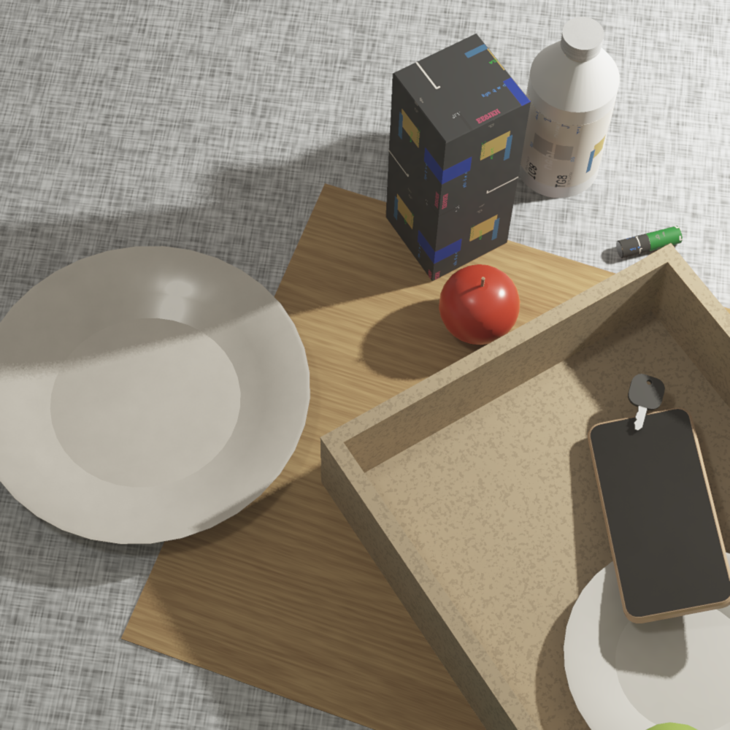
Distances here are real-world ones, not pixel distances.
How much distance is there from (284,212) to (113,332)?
16.9 centimetres

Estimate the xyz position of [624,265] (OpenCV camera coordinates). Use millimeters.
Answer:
(202, -78, 1318)

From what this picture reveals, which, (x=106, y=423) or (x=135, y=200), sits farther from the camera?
(x=135, y=200)

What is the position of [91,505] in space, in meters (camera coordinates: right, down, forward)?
(-0.194, 0.100, 1.201)

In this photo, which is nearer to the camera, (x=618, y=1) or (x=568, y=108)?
(x=568, y=108)

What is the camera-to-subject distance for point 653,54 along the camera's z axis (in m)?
1.416

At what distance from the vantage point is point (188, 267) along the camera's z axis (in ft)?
4.222

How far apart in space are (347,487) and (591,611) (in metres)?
0.189

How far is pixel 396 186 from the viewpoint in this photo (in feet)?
4.185

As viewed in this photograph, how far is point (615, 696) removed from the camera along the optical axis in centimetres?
114.4

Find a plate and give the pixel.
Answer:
(147, 394)

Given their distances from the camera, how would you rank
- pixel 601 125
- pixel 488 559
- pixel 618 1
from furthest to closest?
pixel 618 1, pixel 601 125, pixel 488 559

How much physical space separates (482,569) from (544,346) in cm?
16.8

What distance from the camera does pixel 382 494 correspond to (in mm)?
1219

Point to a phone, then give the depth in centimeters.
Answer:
(660, 517), 118.3 centimeters

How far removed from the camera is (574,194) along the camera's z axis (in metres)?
1.346

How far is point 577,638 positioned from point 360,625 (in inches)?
5.89

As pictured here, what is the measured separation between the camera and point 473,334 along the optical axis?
124.7cm

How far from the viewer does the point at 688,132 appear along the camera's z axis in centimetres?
137.9
